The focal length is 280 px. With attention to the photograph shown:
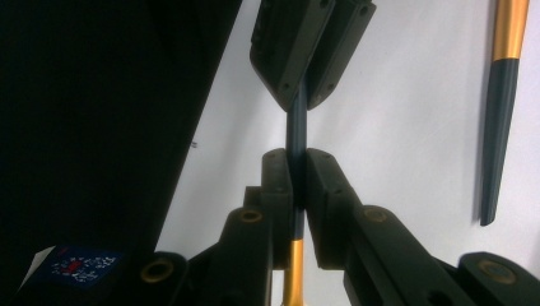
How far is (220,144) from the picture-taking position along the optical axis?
0.149m

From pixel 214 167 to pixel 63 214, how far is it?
8.1 cm

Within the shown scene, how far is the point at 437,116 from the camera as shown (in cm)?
16.7

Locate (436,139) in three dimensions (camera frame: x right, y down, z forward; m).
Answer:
(0.102, -0.009, 0.168)

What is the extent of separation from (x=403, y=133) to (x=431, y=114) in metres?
0.022

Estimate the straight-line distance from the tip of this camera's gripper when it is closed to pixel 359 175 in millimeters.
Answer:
67

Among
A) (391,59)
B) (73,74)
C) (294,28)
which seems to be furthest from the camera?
(391,59)

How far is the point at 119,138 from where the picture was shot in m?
0.142

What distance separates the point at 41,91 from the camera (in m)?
0.134

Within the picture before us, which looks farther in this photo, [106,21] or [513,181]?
[513,181]

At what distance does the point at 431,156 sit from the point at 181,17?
0.538 ft

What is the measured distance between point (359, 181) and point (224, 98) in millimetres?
91

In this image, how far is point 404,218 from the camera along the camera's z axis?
0.555 ft

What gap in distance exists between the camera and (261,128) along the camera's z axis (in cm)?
15.1

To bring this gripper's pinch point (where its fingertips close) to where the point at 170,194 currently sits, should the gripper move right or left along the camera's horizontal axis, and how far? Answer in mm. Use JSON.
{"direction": "left", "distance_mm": 62}

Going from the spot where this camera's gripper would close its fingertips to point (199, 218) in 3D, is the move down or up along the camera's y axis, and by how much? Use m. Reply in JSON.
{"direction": "down", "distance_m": 0.027}

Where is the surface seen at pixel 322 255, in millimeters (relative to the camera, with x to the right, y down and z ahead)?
(15, 28, 77)

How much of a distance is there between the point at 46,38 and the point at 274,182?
0.139 metres

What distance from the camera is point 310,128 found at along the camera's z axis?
0.510 feet

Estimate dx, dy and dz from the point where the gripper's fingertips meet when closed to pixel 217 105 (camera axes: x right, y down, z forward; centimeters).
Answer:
(-3.6, -3.4, 3.4)

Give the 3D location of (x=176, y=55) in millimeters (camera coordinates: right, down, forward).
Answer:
(-48, -51, 144)

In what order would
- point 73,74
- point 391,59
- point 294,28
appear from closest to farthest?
point 294,28 → point 73,74 → point 391,59

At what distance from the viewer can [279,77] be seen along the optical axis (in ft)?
0.254

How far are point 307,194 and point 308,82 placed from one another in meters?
0.038

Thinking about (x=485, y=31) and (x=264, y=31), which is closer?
(x=264, y=31)

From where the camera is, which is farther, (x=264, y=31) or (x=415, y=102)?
(x=415, y=102)

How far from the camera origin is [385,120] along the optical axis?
0.162 meters
